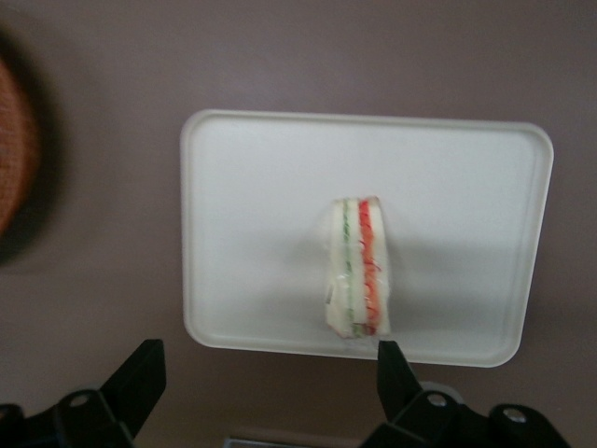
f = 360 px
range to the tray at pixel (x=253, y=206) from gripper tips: 25 cm
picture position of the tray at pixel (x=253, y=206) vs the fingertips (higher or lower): higher
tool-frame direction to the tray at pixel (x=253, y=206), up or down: up
